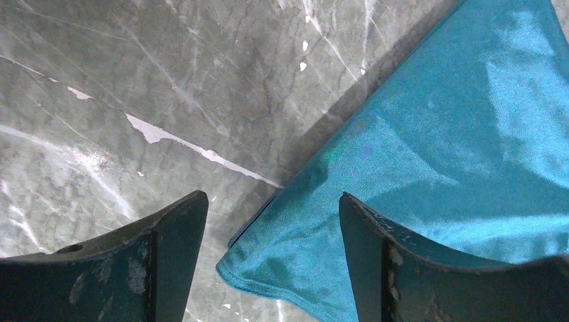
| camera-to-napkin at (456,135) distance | 19 cm |
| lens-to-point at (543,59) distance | 17 cm |
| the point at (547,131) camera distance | 19 cm |
